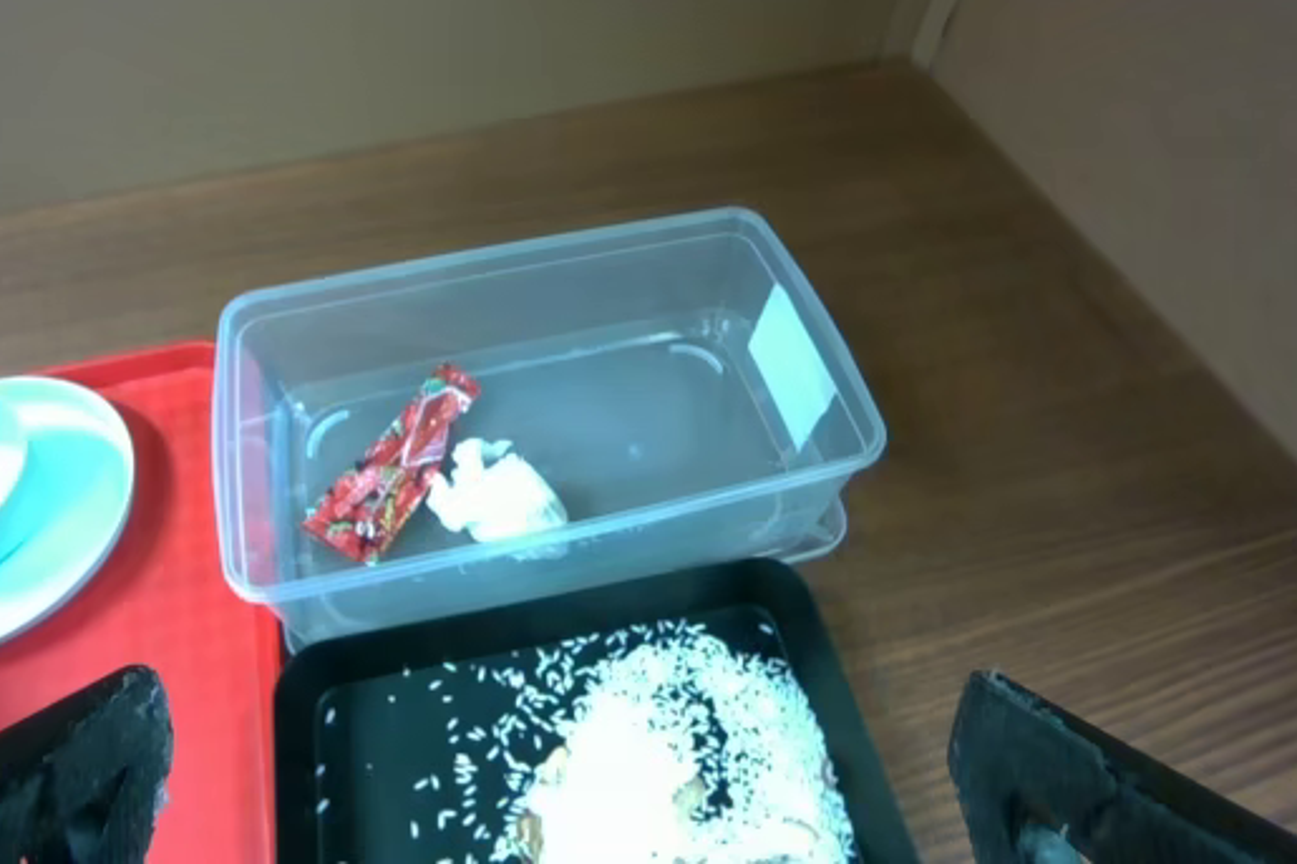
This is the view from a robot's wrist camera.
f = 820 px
To slide the red wrapper to the nearest side edge of the photo, which way should it move, left or right? Answer: left
Which half of the frame is the worse place to drop a tool that must not touch the red wrapper, right or left? Answer: left
